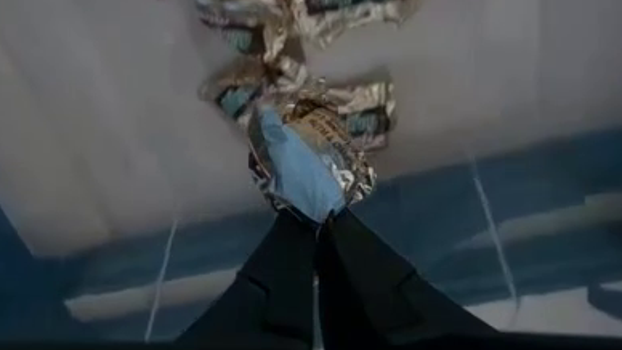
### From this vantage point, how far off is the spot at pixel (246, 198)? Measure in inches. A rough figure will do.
11 in.

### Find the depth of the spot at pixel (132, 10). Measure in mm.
Maybe 219 mm.

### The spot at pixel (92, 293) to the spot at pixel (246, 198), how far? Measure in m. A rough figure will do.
About 0.11 m apart.

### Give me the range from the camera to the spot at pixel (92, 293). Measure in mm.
The camera is 299 mm from the spot at pixel (92, 293).

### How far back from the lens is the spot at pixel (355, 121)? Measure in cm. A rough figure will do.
About 24 cm from the camera.

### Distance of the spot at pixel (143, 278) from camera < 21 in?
yes

